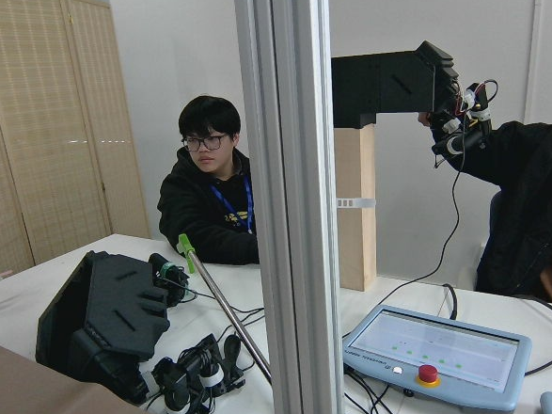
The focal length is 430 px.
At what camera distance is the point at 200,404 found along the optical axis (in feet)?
2.292

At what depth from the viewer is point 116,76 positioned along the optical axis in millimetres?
2331

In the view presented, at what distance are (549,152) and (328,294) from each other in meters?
1.124

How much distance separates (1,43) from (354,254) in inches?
66.22

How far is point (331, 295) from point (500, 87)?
1911mm

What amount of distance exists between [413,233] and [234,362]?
1695 mm

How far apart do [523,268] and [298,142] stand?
3.831 ft

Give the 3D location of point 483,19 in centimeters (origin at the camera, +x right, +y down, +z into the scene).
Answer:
(89.4, -80.8, 185.6)

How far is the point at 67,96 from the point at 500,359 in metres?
2.033

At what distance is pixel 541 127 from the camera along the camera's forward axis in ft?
4.125

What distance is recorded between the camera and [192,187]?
59.03 inches

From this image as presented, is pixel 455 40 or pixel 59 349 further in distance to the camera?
pixel 455 40

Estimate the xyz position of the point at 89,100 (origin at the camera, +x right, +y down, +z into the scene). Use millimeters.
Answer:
(-908, -521, 2146)

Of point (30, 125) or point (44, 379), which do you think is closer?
point (44, 379)

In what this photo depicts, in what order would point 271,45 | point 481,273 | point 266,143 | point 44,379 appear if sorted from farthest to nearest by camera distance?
1. point 481,273
2. point 44,379
3. point 266,143
4. point 271,45

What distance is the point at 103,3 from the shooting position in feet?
7.293

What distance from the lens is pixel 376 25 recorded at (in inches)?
81.61

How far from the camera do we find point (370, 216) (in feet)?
3.460

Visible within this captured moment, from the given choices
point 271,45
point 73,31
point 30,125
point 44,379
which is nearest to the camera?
point 271,45

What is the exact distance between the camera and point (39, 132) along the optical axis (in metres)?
1.937

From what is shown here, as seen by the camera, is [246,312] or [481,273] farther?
[481,273]

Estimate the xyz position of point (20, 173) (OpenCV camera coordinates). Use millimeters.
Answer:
(-1095, -143, 1884)

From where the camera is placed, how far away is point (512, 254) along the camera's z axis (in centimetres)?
126.9
